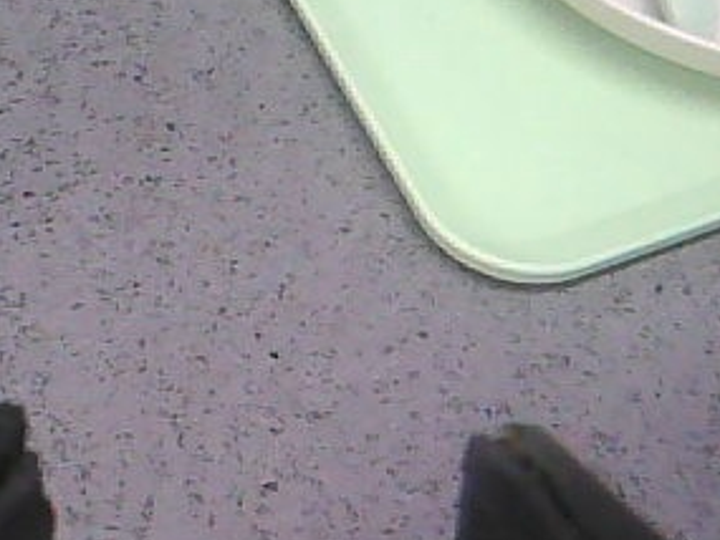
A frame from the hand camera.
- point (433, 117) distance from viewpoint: 38.2 cm
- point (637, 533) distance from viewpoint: 9.5 cm
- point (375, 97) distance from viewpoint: 38.3 cm
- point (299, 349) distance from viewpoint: 33.5 cm
